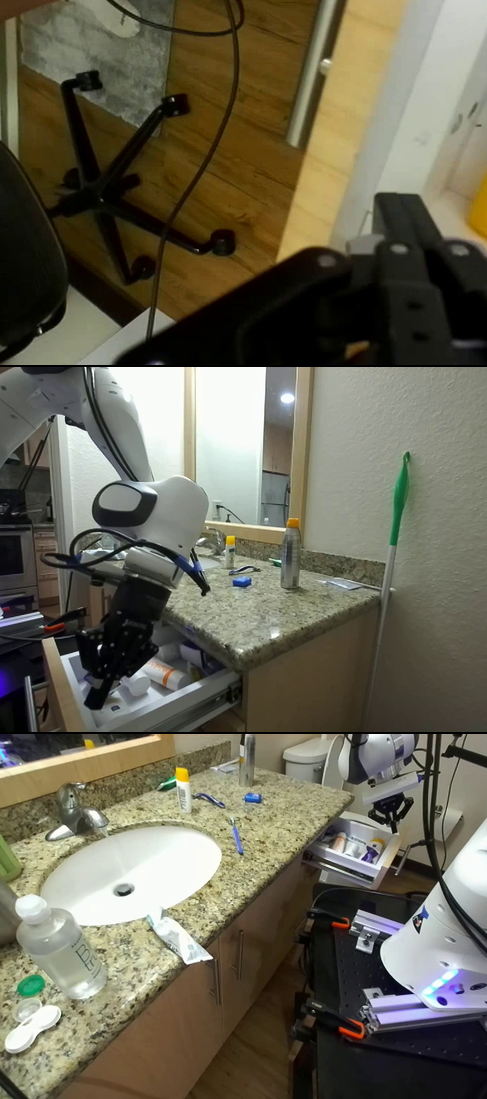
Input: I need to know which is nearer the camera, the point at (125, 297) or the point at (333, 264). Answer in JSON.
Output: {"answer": "point at (333, 264)"}
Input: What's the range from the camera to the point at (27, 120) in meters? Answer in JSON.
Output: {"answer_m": 1.84}
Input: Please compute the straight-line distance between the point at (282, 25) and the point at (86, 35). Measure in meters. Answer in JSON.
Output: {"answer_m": 0.65}
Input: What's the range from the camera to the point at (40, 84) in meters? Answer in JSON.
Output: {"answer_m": 1.72}
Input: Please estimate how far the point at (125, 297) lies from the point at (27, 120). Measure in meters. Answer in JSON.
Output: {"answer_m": 0.68}
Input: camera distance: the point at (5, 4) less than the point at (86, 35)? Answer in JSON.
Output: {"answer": true}
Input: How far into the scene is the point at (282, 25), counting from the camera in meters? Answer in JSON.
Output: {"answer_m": 1.10}
